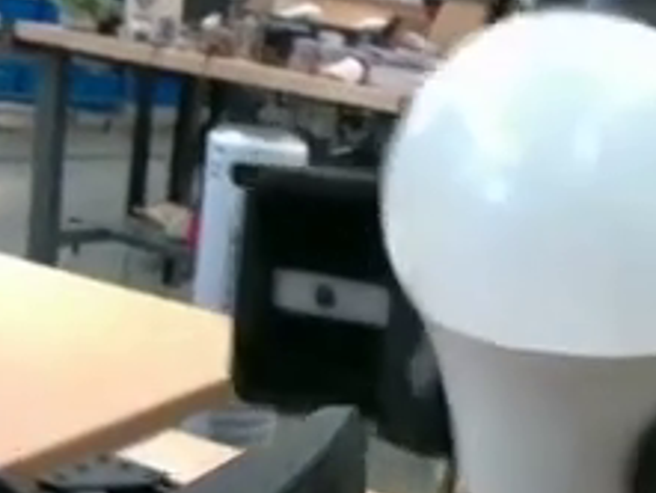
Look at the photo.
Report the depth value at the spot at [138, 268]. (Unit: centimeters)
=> I'd estimate 350.2 centimeters.
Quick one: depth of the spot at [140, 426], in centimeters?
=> Close to 86.9 centimeters.
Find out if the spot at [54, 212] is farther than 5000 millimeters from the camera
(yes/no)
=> no
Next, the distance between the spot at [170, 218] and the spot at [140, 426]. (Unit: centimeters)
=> roughly 249.4 centimeters
